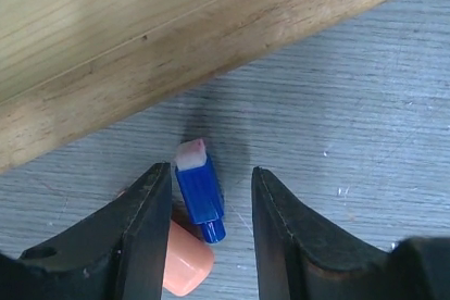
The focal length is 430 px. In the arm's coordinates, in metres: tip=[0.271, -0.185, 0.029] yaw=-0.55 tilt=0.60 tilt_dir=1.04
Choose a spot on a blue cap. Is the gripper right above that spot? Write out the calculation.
Blue cap: pixel (201, 190)
Where the gripper would land: (209, 167)
Offset right in the picture ≈ -0.003 m
Offset up in the picture ≈ -0.009 m
Picture right, in the arm's axes = (cos(yaw), sin(yaw)) = (cos(-0.55), sin(-0.55)) = (0.853, -0.523)
Picture up, in the arm's axes = (-sin(yaw), cos(yaw)) = (0.523, 0.853)
Move = offset right × picture right + offset up × picture up = -0.003 × (0.853, -0.523) + (-0.009) × (0.523, 0.853) = (-0.007, -0.006) m
Goal = tip + move = (0.271, -0.185) + (-0.007, -0.006) = (0.264, -0.191) m
Distance to move = √((-0.007)² + (-0.006)²) = 0.009 m
Lined up (within 0.02 m)? 0.009 < 0.02, so yes
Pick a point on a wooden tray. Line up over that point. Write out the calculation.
Wooden tray: pixel (302, 5)
Where the gripper would land: (209, 167)
Offset right in the picture ≈ 0.022 m
Offset up in the picture ≈ 0.057 m
Picture right, in the arm's axes = (cos(yaw), sin(yaw)) = (cos(-0.55), sin(-0.55)) = (0.853, -0.523)
Picture up, in the arm's axes = (-sin(yaw), cos(yaw)) = (0.523, 0.853)
Move = offset right × picture right + offset up × picture up = 0.022 × (0.853, -0.523) + 0.057 × (0.523, 0.853) = (0.049, 0.037) m
Goal = tip + move = (0.271, -0.185) + (0.049, 0.037) = (0.320, -0.148) m
Distance to move = √(0.049² + 0.037²) = 0.061 m
Already lined up (within 0.02 m)? 0.061 ≥ 0.02, so no
